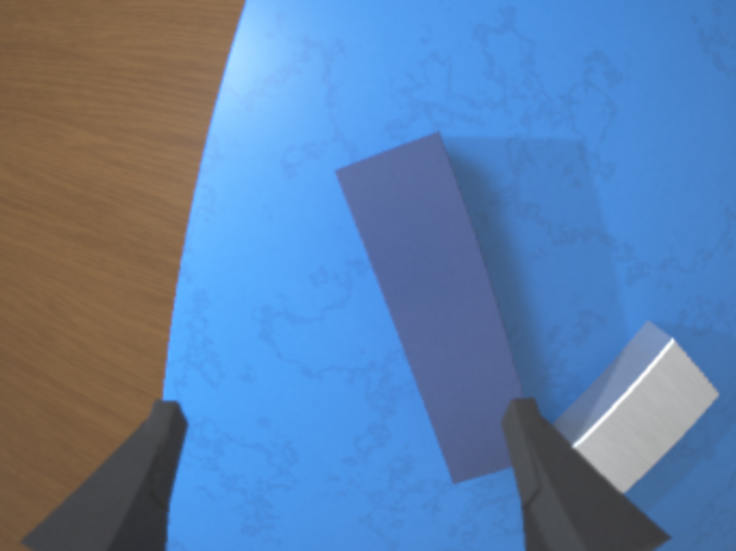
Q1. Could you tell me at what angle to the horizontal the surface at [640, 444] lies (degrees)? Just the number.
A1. 0

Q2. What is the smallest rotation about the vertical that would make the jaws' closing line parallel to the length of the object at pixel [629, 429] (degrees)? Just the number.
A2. 53

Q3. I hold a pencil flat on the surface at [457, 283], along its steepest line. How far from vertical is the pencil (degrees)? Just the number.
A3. 90

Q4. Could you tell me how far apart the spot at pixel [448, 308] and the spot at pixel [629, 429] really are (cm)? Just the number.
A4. 17

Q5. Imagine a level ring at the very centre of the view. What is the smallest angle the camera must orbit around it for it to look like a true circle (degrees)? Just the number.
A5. 15

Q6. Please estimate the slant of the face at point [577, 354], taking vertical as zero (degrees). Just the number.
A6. 90

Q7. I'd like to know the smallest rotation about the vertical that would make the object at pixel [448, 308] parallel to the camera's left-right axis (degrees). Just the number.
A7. 69

